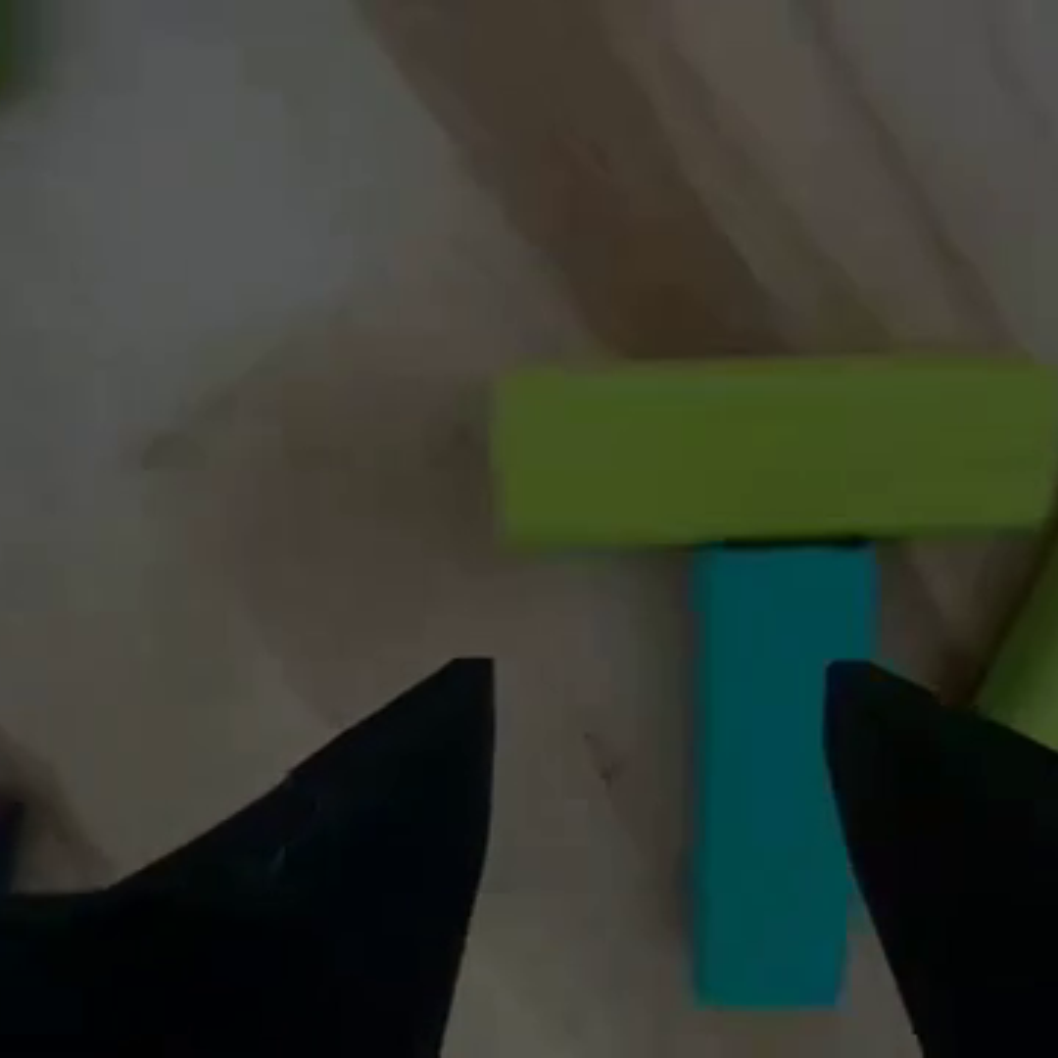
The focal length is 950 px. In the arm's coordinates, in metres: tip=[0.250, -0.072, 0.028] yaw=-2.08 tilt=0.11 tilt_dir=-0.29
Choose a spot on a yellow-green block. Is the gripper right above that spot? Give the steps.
Yellow-green block: pixel (777, 451)
Going straight down, the gripper lands at: (645, 595)
Error right in the image ≈ 0.016 m
Error up in the image ≈ 0.025 m
Image right, in the arm's axes = (cos(yaw), sin(yaw)) = (cos(-2.08), sin(-2.08)) = (-0.487, -0.873)
Image up, in the arm's axes = (-sin(yaw), cos(yaw)) = (0.873, -0.487)
Move = error right × image right + error up × image up = 0.016 × (-0.487, -0.873) + 0.025 × (0.873, -0.487) = (0.014, -0.026) m
Goal = tip + move = (0.250, -0.072) + (0.014, -0.026) = (0.264, -0.098) m
Length of the move = √(0.014² + (-0.026)²) = 0.030 m
Lined up (within 0.02 m)? 0.030 ≥ 0.02, so no
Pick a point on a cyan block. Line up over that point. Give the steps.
Cyan block: pixel (777, 768)
Going straight down, the gripper lands at: (645, 595)
Error right in the image ≈ 0.019 m
Error up in the image ≈ -0.022 m
Image right, in the arm's axes = (cos(yaw), sin(yaw)) = (cos(-2.08), sin(-2.08)) = (-0.487, -0.873)
Image up, in the arm's axes = (-sin(yaw), cos(yaw)) = (0.873, -0.487)
Move = error right × image right + error up × image up = 0.019 × (-0.487, -0.873) + (-0.022) × (0.873, -0.487) = (-0.028, -0.006) m
Goal = tip + move = (0.250, -0.072) + (-0.028, -0.006) = (0.222, -0.078) m
Length of the move = √((-0.028)² + (-0.006)²) = 0.029 m
Lined up before moving (within 0.02 m)? 0.029 ≥ 0.02, so no
